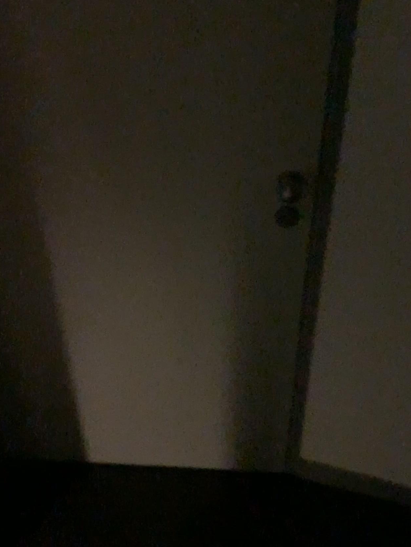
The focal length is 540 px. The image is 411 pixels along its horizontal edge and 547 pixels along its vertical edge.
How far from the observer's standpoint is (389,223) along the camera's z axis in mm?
1173

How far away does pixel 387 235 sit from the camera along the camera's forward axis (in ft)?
3.91

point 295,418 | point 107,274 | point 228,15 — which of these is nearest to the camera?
point 228,15

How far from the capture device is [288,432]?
163cm

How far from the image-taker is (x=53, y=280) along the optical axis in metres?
1.36

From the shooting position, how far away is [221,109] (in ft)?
3.56

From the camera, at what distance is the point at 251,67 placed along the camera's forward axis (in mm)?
1036

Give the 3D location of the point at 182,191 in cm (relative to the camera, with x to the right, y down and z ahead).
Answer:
(-5, -18, 120)

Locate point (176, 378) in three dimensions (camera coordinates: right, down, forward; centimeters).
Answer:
(-8, 30, 153)

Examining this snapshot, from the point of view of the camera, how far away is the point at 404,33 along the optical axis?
0.96 metres

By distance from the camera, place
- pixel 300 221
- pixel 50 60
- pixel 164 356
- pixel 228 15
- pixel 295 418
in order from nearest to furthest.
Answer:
pixel 228 15 < pixel 50 60 < pixel 300 221 < pixel 164 356 < pixel 295 418

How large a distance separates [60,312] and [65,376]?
0.79 feet

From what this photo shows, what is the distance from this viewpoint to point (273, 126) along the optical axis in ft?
3.62

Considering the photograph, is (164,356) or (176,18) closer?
(176,18)

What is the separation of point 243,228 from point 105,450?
0.94 meters

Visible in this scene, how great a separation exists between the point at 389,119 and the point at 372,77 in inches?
3.5

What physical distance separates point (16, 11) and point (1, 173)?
1.16 ft

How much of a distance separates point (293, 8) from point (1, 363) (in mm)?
1207

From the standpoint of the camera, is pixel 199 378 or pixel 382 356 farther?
pixel 199 378

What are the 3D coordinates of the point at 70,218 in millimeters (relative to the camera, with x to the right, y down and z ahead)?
(-317, -130, 1253)

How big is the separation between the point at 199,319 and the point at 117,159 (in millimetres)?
474

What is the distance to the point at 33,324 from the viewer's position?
1452mm

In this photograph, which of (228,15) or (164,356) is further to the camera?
(164,356)
